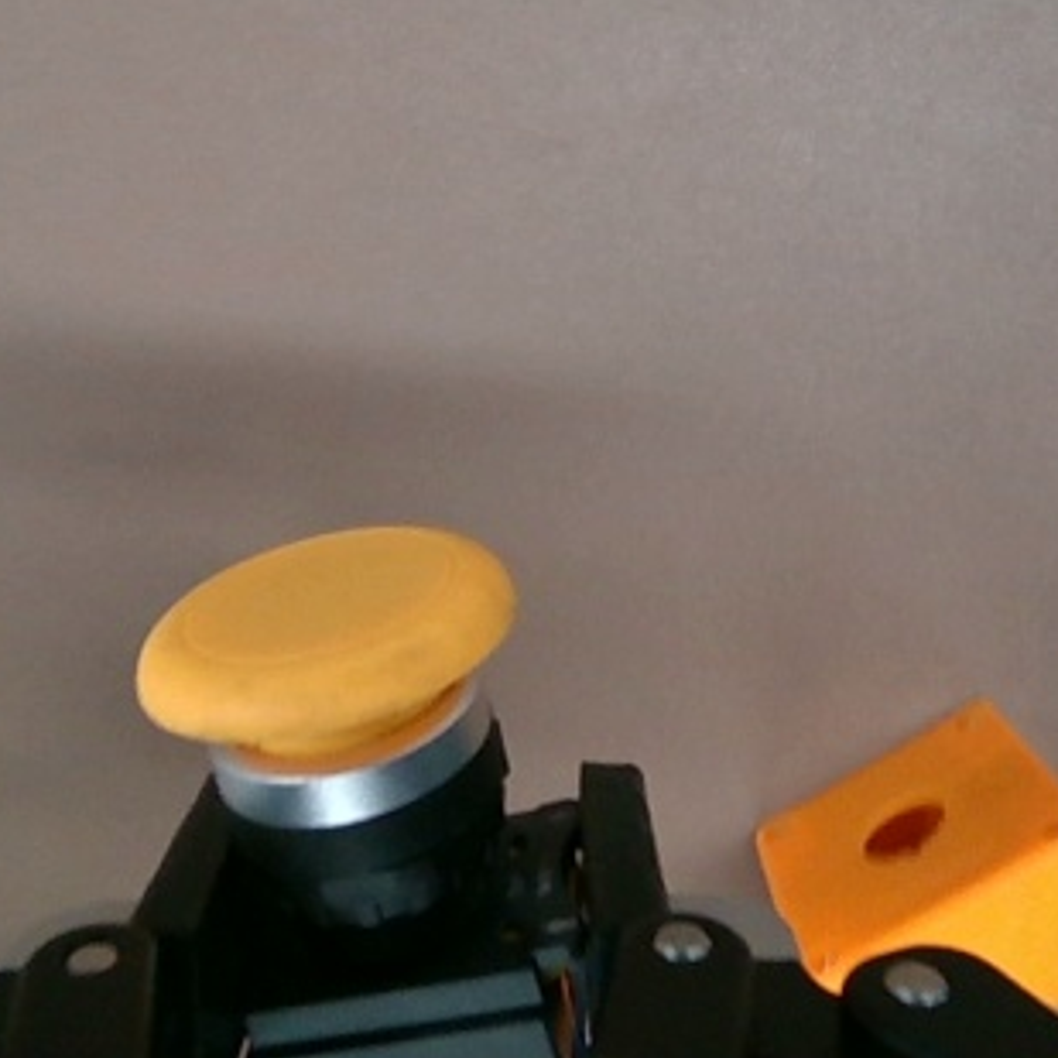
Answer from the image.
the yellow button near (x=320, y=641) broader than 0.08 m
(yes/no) No.
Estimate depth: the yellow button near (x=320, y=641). It's roughly 0.131 m from the lens.
